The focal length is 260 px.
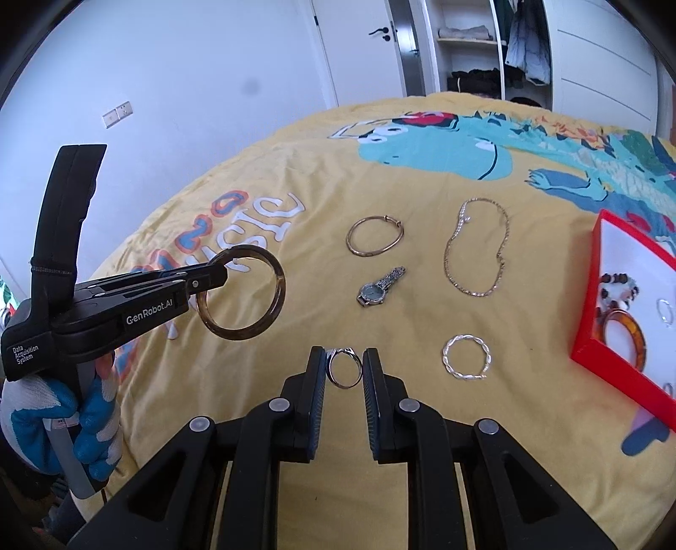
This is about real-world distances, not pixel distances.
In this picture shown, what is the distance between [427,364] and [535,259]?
16.9 centimetres

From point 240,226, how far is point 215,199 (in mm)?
195

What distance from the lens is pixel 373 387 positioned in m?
0.088

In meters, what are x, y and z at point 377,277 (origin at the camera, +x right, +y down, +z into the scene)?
(0.034, -0.012, 0.259)

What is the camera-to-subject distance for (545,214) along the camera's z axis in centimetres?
25.6

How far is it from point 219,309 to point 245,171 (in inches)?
17.23

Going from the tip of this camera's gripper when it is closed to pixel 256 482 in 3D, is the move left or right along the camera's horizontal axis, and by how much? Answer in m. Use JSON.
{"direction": "left", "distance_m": 0.022}

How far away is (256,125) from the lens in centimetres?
152.0

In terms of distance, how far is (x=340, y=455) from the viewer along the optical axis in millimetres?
151

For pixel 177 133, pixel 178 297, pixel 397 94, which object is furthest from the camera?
pixel 397 94

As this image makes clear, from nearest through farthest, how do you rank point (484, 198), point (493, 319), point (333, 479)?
point (333, 479), point (493, 319), point (484, 198)

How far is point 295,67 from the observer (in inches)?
60.40

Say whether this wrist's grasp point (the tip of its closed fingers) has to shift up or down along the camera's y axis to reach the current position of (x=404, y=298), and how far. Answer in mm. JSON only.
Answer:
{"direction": "up", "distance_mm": 27}

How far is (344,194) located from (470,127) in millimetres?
426

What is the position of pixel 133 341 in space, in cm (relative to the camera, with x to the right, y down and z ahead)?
(-26.7, 6.6, 24.6)

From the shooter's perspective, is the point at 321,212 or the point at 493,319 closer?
the point at 493,319

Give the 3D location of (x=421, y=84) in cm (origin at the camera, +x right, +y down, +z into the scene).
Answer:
(56.0, -148.1, 140.5)

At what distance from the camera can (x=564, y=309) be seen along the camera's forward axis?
6.95 inches

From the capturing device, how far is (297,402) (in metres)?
0.084

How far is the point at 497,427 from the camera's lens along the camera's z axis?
63mm

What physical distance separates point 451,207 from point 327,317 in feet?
0.692

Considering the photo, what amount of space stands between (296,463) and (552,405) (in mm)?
191

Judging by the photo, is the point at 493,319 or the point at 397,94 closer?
the point at 493,319

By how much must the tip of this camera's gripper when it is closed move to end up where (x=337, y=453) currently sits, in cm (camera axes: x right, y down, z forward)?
(-0.5, 7.5, 2.3)

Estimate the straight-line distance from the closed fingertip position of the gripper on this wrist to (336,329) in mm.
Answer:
97

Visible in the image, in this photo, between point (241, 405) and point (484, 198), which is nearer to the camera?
point (241, 405)

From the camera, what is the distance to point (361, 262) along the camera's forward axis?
280 millimetres
